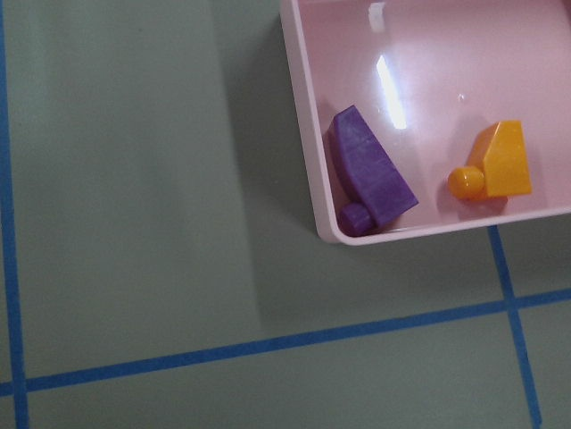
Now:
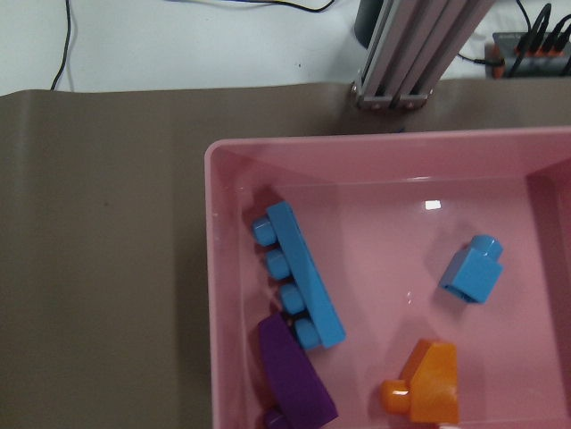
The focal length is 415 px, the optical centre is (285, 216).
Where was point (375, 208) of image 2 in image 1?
[419, 17]
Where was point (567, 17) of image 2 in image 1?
out of view
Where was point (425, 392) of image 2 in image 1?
[497, 167]
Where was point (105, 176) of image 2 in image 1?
[135, 2]
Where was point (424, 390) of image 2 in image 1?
[496, 165]
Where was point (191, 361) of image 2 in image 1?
[256, 177]
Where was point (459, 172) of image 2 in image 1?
out of view
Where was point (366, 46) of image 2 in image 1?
out of view
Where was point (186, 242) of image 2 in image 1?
[233, 62]
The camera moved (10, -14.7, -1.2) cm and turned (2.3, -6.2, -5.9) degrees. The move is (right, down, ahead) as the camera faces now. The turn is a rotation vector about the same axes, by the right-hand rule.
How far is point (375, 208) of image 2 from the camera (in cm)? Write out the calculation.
Match in image 1: (419, 17)
Lens distortion: small
Without the rotation = (419, 17) rotated by (-2.3, 6.2, 5.9) degrees = (487, 46)
Parallax in y = 46 - 208 = -162 px
Pixels from centre = 46 - 216 = -170 px
Depth = (focal length * move down - pixels from centre * move ahead) / parallax = (415 * (-14.7) - (-170) * (-1.2)) / (-162) = (-6100.5 - 204) / (-162) = -6304.5 / (-162) = 38.9 cm
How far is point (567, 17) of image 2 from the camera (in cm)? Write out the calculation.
Match in image 1: out of view, so can't triangulate
Depth: about 47.5 cm
